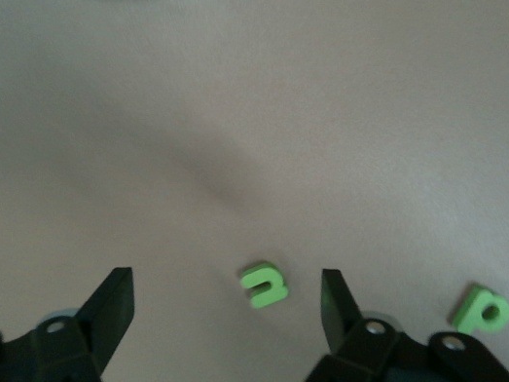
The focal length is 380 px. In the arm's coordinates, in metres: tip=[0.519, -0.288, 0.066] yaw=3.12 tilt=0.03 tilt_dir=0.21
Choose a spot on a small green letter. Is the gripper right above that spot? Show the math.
Small green letter: at (263, 279)
Going straight down, the gripper lands at: (236, 242)
Offset right in the picture: about 0.015 m
Offset up in the picture: about -0.022 m
Picture right, in the arm's axes = (cos(yaw), sin(yaw)) = (cos(3.12), sin(3.12)) = (-1.000, 0.022)
Picture up, in the arm's axes = (-sin(yaw), cos(yaw)) = (-0.022, -1.000)
Move = offset right * picture right + offset up * picture up = 0.015 * (-1.000, 0.022) + (-0.022) * (-0.022, -1.000) = (-0.015, 0.022) m
Goal = tip + move = (0.519, -0.288) + (-0.015, 0.022) = (0.504, -0.266) m
Distance to move = sqrt((-0.015)^2 + 0.022^2) = 0.027 m
Lined up (within 0.02 m)? 0.027 >= 0.02, so no
